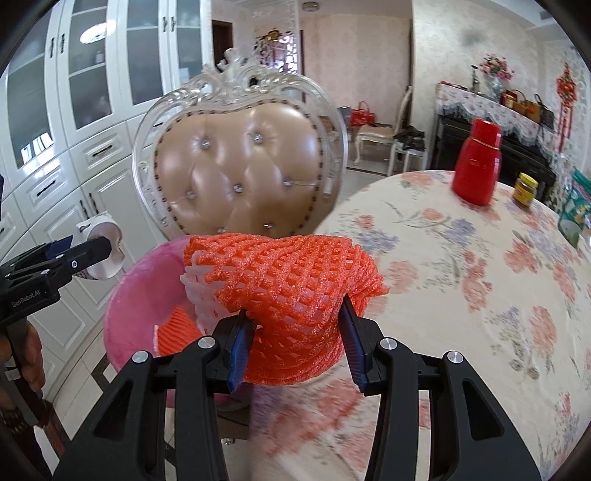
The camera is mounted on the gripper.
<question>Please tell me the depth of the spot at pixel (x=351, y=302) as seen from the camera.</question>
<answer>10.7 cm from the camera.</answer>
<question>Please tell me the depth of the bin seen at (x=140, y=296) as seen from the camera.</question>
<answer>30.2 cm from the camera.</answer>
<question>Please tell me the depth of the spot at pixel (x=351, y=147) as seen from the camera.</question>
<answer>326.4 cm from the camera.</answer>
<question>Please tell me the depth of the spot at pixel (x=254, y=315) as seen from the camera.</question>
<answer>8.8 cm from the camera.</answer>
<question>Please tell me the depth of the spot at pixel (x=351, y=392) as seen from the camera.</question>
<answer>19.6 cm from the camera.</answer>
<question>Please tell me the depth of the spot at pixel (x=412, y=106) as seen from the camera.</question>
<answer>198.8 cm from the camera.</answer>
